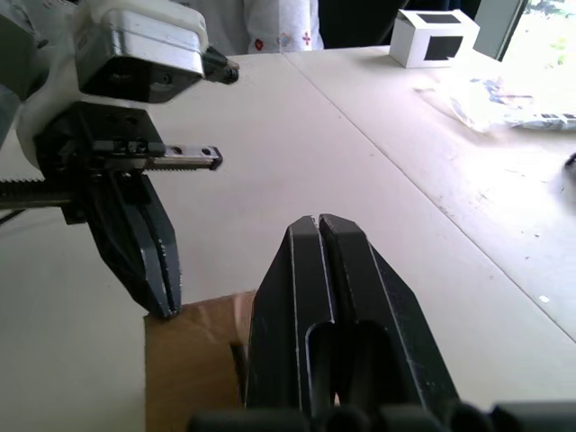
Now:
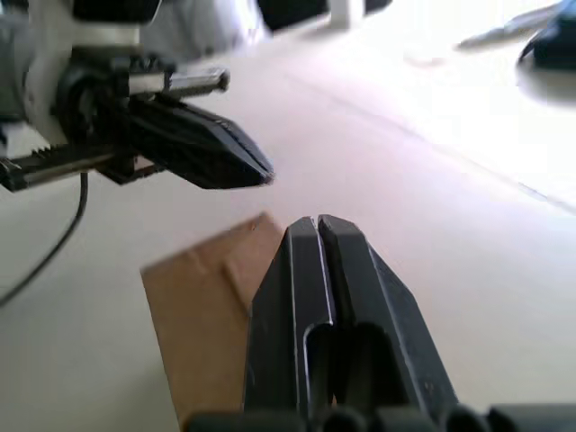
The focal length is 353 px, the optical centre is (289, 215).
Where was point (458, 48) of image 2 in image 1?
[512, 128]
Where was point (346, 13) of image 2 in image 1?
[408, 52]
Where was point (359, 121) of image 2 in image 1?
[397, 180]
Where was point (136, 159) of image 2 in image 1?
moved
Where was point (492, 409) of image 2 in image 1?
on the gripper
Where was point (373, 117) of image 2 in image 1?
[411, 179]
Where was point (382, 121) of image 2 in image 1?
[420, 188]
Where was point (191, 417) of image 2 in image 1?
on the gripper
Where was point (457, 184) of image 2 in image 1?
[483, 288]
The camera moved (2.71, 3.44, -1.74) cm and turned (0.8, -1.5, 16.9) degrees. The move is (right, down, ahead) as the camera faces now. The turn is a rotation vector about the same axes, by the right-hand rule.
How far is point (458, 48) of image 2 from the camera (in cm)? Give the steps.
In image 1: (512, 128)
Lens distortion: small
Without the rotation = (512, 128) rotated by (-0.8, 1.5, -16.9) degrees = (489, 69)
Parallax in x = 489 - 458 = 31 px
Pixels from centre = 489 - 289 = 200 px
Depth = (focal length * move right - pixels from centre * move ahead) / parallax = (353 * 2.71 - 200 * (-1.74)) / 31 = (956.63 - (-348)) / 31 = 1304.63 / 31 = 42.1 cm
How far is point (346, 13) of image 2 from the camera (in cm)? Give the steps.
In image 1: (408, 52)
Lens distortion: small
Without the rotation = (408, 52) rotated by (-0.8, 1.5, -16.9) degrees = (365, 28)
Parallax in x = 365 - 346 = 19 px
Pixels from centre = 365 - 289 = 76 px
Depth = (focal length * move right - pixels from centre * move ahead) / parallax = (353 * 2.71 - 76 * (-1.74)) / 19 = (956.63 - (-132.24)) / 19 = 1088.87 / 19 = 57.3 cm
